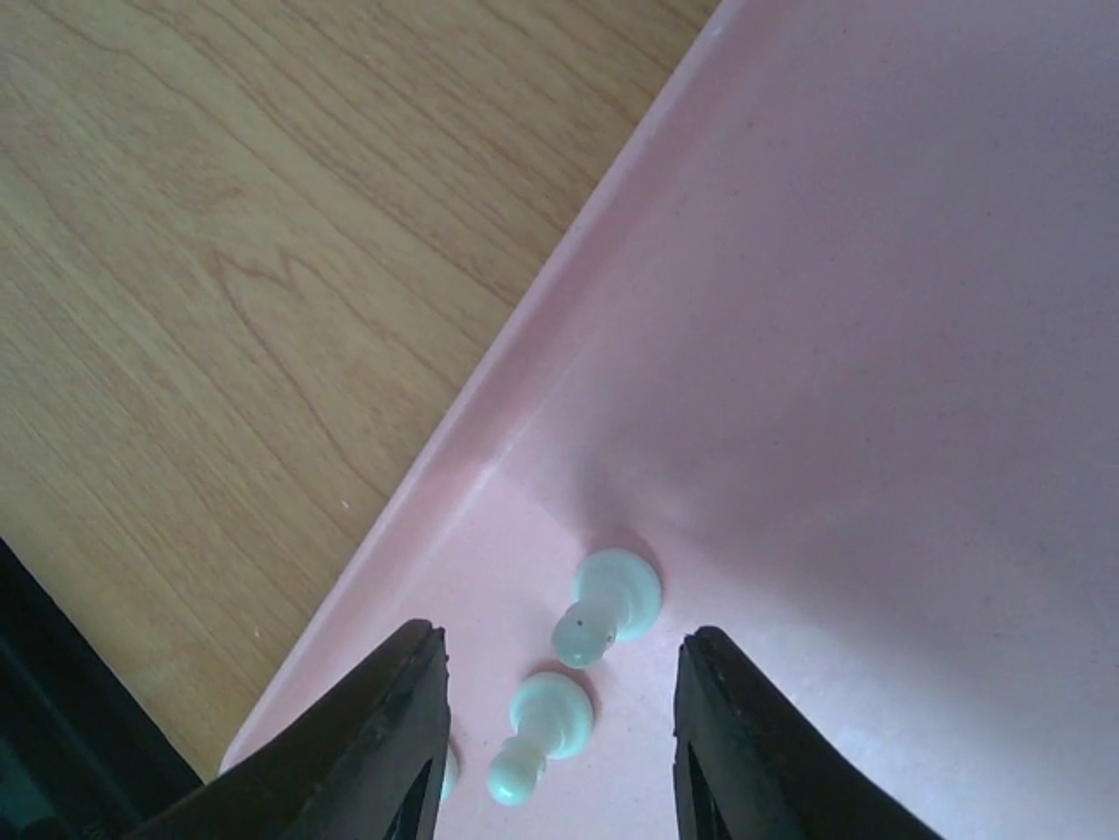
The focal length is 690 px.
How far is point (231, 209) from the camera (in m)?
0.145
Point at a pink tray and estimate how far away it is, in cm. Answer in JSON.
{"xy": [806, 368], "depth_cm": 10.2}
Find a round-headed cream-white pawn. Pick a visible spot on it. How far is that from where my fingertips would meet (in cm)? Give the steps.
Where the fingertips would meet: pixel (568, 661), depth ~ 9.5 cm
Round-headed cream-white pawn: pixel (549, 713), depth ~ 12.5 cm
Ahead = object depth - fingertip depth = 12.5 - 9.5 = 3.0 cm
Right of the fingertips ~ -0.3 cm
Down from the fingertips ~ 2.0 cm
Total distance = sqrt(ahead**2 + right**2 + down**2) = sqrt(3.0**2 + (-0.3)**2 + 2.0**2) = 3.6 cm
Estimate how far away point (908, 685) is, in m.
0.103
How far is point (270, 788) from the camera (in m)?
0.054
